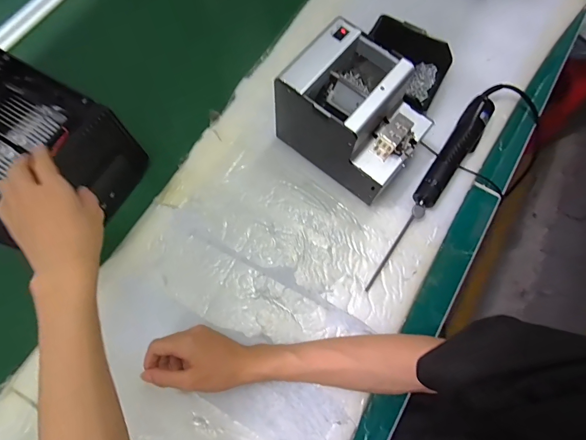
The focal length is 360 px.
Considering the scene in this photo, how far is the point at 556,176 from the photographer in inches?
52.31

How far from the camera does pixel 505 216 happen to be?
1.313m

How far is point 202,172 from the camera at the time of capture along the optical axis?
1.802ft

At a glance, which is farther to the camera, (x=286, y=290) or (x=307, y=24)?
(x=307, y=24)

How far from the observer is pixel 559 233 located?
1.277 meters

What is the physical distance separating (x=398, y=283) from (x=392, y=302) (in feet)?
0.091

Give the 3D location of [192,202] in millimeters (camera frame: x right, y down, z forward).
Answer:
(-147, -26, 533)

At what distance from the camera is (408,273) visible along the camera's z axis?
19.86 inches

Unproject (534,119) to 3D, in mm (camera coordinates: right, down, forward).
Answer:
(392, -164, 587)

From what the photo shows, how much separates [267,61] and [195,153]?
0.199m

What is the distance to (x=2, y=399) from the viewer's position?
1.453ft

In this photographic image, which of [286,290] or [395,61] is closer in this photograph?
[395,61]

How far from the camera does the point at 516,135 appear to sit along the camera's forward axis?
591 millimetres

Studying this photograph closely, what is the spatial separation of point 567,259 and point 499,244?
0.739 feet

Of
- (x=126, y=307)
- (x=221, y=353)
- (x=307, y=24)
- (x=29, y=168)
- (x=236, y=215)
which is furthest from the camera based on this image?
(x=307, y=24)

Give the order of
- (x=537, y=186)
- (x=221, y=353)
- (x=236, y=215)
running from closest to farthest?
1. (x=221, y=353)
2. (x=236, y=215)
3. (x=537, y=186)

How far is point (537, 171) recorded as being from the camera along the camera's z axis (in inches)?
52.34

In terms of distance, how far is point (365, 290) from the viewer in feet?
1.633

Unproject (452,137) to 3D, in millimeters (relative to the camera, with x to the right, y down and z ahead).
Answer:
(240, -124, 546)

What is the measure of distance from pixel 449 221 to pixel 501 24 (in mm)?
399

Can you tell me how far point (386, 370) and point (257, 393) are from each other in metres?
0.163

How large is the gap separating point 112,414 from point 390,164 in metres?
0.403

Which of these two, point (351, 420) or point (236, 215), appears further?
point (236, 215)
